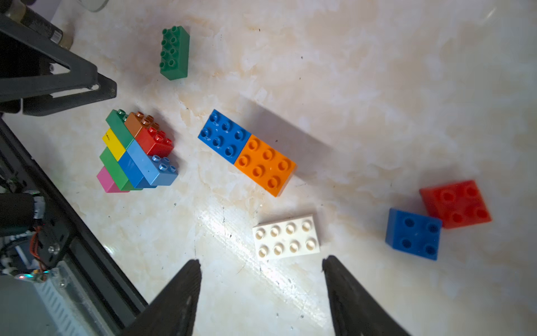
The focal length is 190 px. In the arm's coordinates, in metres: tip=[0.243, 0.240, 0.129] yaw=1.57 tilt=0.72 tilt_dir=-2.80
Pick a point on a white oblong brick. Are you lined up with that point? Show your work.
White oblong brick: at (286, 237)
Going straight down, the gripper lands at: (291, 237)
Gap right in the image ~ -0.005 m
Gap up in the image ~ 0.000 m
Image right, in the arm's axes = (cos(yaw), sin(yaw)) = (cos(1.57), sin(1.57)) = (0.001, 1.000)
Image up, in the arm's axes = (-sin(yaw), cos(yaw)) = (-1.000, 0.001)
Move = gap right * image right + gap up * image up = -0.005 * (0.001, 1.000) + 0.000 * (-1.000, 0.001) = (0.000, -0.005) m
Target = tip + move = (0.243, 0.240) + (0.000, -0.005) = (0.243, 0.235) m
Length of the move = sqrt(0.000**2 + (-0.005)**2) = 0.005 m
Lined up (within 0.02 m)? 0.005 < 0.02, so yes
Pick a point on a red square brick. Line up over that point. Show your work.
Red square brick: at (456, 203)
Going straight down, the gripper lands at: (291, 237)
Gap right in the image ~ 0.140 m
Gap up in the image ~ 0.032 m
Image right, in the arm's axes = (cos(yaw), sin(yaw)) = (cos(1.57), sin(1.57)) = (0.001, 1.000)
Image up, in the arm's axes = (-sin(yaw), cos(yaw)) = (-1.000, 0.001)
Move = gap right * image right + gap up * image up = 0.140 * (0.001, 1.000) + 0.032 * (-1.000, 0.001) = (-0.032, 0.140) m
Target = tip + move = (0.243, 0.240) + (-0.032, 0.140) = (0.211, 0.380) m
Length of the move = sqrt((-0.032)**2 + 0.140**2) = 0.144 m
Already lined up (within 0.02 m)? 0.144 >= 0.02, so no
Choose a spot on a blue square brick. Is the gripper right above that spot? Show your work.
Blue square brick: at (414, 232)
Going straight down, the gripper lands at: (291, 237)
Gap right in the image ~ 0.107 m
Gap up in the image ~ 0.009 m
Image right, in the arm's axes = (cos(yaw), sin(yaw)) = (cos(1.57), sin(1.57)) = (0.001, 1.000)
Image up, in the arm's axes = (-sin(yaw), cos(yaw)) = (-1.000, 0.001)
Move = gap right * image right + gap up * image up = 0.107 * (0.001, 1.000) + 0.009 * (-1.000, 0.001) = (-0.009, 0.107) m
Target = tip + move = (0.243, 0.240) + (-0.009, 0.107) = (0.234, 0.347) m
Length of the move = sqrt((-0.009)**2 + 0.107**2) = 0.107 m
Lined up (within 0.02 m)? 0.107 >= 0.02, so no
